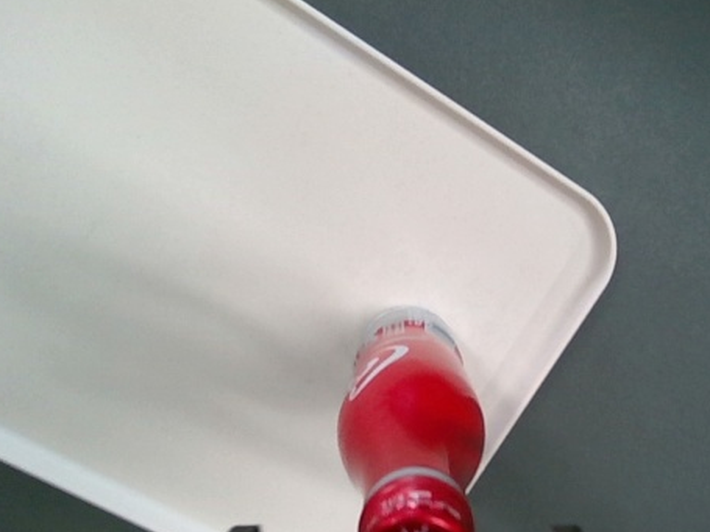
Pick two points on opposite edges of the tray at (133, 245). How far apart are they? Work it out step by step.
Physical size ≈ 27.1 cm
Opposite edges: (90, 503), (320, 14)
Size in the image = √((320 - 90)² + (503 - 14)²) = 540 px
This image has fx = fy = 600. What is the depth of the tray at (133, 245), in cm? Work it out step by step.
Depth = focal length × physical size / size in the image = 600 × 27.1 / 540 = 30.1 cm
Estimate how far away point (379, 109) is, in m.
0.28
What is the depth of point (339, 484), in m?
0.33
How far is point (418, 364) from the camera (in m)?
0.22
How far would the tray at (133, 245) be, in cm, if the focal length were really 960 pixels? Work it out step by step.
Depth = focal length × physical size / size in the image = 960 × 27.1 / 540 = 48.2 cm
